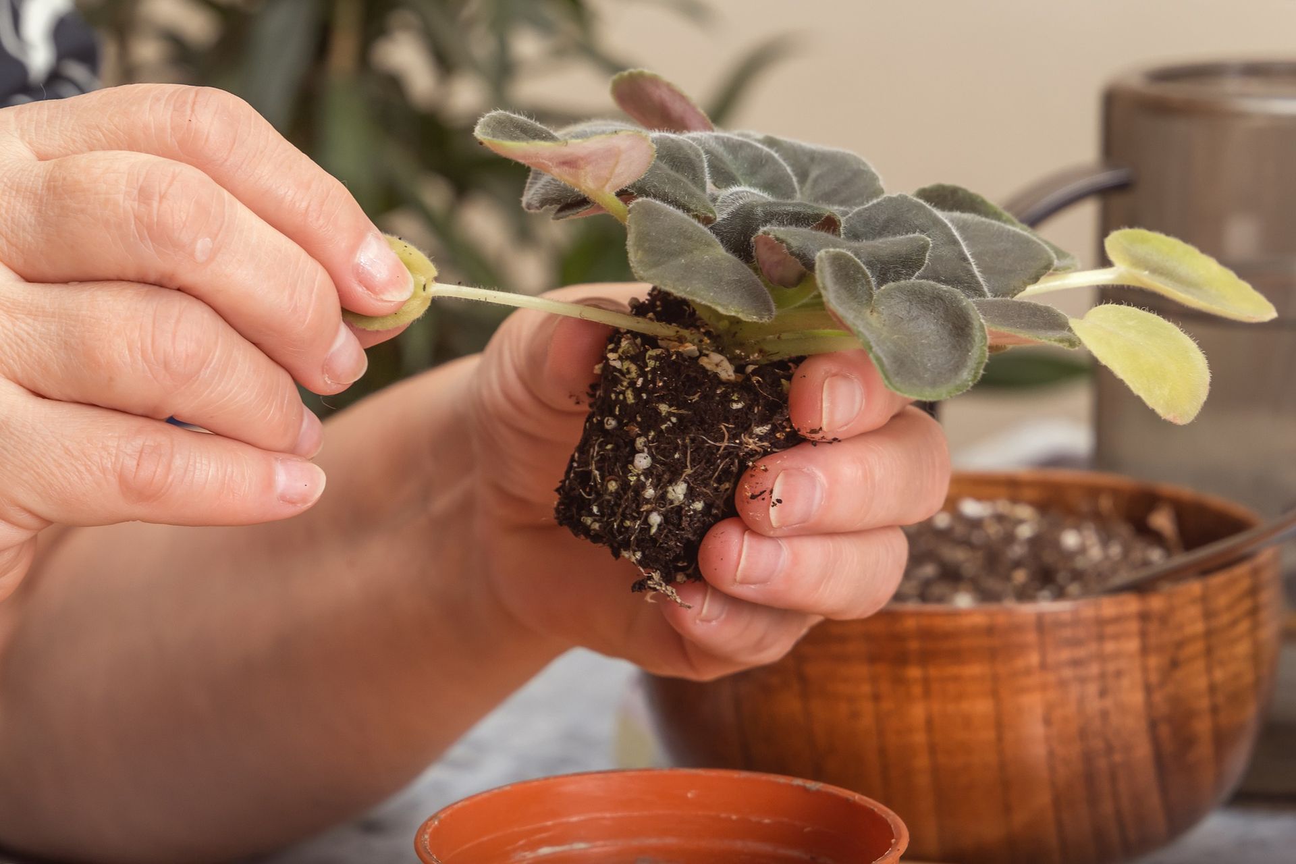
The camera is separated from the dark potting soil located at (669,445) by 37.4 cm.
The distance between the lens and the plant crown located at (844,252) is 33.4 cm.
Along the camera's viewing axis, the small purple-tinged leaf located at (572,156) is 34.0 cm out.
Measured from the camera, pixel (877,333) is 33.3 cm away.
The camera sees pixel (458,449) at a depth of 52.4 cm.
